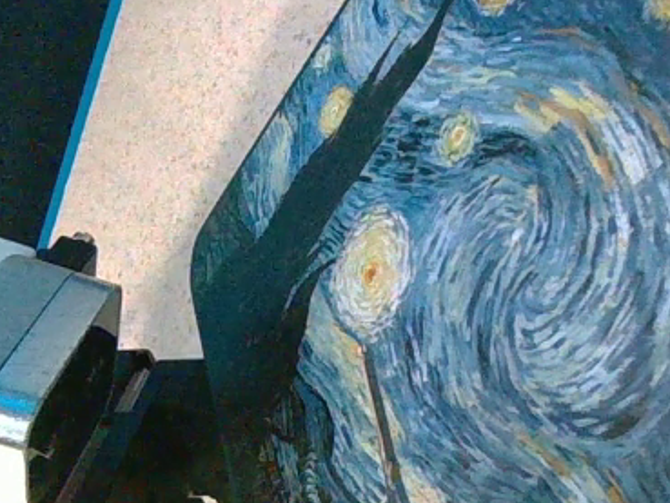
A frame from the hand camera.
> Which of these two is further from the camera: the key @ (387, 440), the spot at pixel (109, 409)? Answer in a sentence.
Between the key @ (387, 440) and the spot at pixel (109, 409), the more distant from the lens is the spot at pixel (109, 409).
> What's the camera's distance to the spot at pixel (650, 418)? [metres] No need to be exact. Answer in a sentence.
The photo places the spot at pixel (650, 418) at a depth of 0.08m.
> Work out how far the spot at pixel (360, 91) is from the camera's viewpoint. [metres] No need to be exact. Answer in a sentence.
From the look of it, the spot at pixel (360, 91) is 0.14m from the camera.
